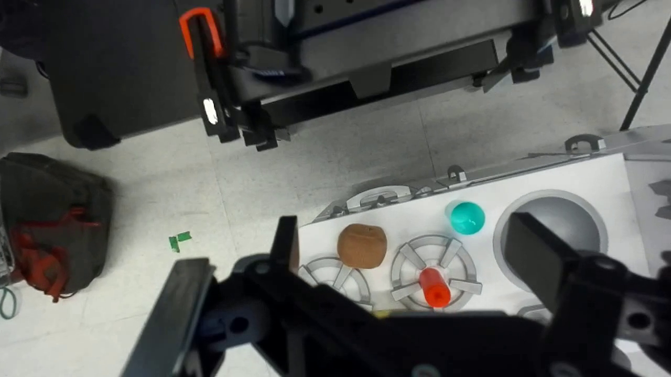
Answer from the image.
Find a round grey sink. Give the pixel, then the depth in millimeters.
(x=560, y=214), 603 millimetres

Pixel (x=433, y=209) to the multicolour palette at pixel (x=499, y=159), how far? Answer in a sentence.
I don't see the multicolour palette anywhere in the frame.

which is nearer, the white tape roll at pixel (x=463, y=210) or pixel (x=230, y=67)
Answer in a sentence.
The camera can't see the white tape roll from here.

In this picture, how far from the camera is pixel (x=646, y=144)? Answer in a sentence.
That's 586 millimetres.

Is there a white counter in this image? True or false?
True.

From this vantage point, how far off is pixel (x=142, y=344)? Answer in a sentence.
I'd estimate 88 millimetres.

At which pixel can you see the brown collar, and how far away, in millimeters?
I can't spot any brown collar.

